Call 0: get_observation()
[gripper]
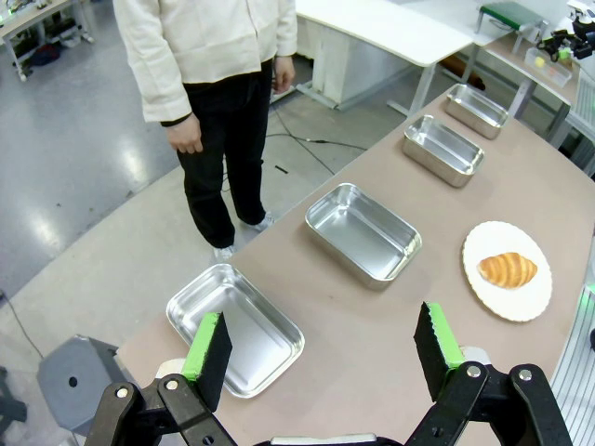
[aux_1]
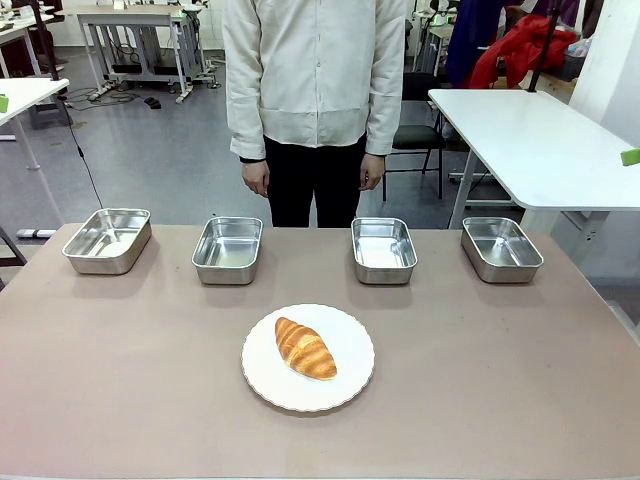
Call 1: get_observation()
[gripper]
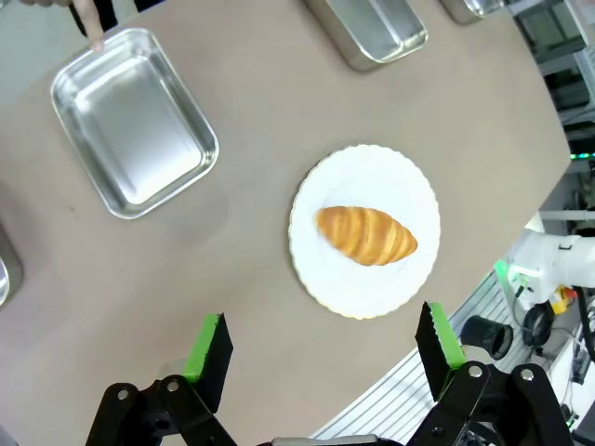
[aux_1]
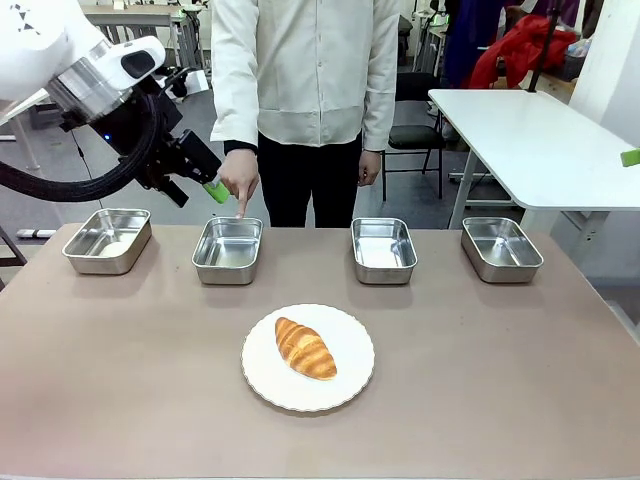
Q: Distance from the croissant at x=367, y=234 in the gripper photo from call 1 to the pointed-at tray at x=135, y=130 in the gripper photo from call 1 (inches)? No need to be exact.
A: 11
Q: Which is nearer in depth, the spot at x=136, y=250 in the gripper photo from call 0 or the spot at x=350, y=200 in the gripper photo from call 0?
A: spot at x=350, y=200 in the gripper photo from call 0
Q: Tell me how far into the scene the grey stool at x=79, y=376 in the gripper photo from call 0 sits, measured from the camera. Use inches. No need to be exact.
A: 31
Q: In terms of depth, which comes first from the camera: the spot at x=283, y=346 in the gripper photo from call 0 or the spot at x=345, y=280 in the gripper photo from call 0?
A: spot at x=283, y=346 in the gripper photo from call 0
